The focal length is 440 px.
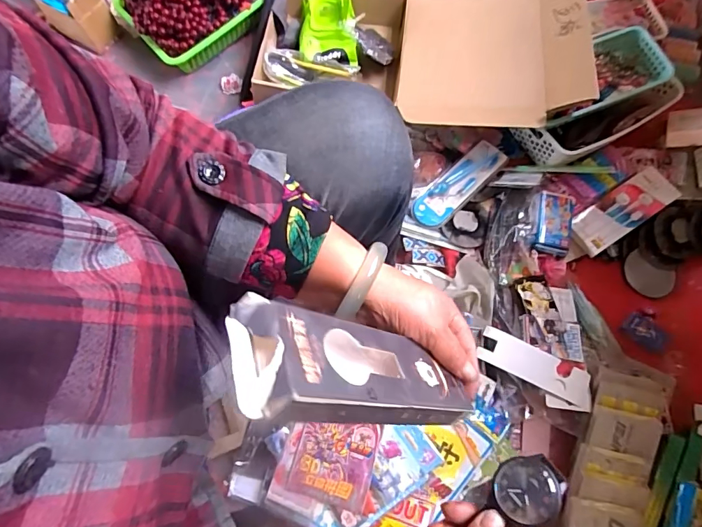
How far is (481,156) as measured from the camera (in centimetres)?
83.8

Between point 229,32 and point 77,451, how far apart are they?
3.083 ft

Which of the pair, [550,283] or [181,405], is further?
[550,283]

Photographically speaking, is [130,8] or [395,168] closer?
[395,168]

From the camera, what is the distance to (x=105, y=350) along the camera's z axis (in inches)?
8.36

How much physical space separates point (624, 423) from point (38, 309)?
2.404 ft

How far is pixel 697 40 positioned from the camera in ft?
3.112

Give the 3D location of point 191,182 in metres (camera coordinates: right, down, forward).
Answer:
(-0.113, -0.057, 0.313)

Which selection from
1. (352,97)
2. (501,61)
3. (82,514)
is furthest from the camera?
(501,61)

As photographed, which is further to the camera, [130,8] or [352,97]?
[130,8]

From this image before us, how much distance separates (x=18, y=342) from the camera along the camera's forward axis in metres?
0.174

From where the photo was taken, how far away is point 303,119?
0.363m

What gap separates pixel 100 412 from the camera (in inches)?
8.41

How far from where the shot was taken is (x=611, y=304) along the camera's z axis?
79.9 centimetres

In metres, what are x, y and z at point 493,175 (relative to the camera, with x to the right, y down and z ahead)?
(0.268, -0.165, 0.833)

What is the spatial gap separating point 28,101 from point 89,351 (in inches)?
4.51

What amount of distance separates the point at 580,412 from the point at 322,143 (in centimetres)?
58.9

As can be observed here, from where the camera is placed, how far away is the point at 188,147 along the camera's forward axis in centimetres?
31.5

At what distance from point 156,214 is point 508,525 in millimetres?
311

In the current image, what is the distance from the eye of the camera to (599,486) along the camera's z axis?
627mm

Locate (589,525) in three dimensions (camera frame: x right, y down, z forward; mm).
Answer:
(332, 365, 618)

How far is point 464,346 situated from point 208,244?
217 mm

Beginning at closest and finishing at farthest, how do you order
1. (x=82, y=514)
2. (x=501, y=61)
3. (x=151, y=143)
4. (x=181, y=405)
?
(x=82, y=514) → (x=181, y=405) → (x=151, y=143) → (x=501, y=61)
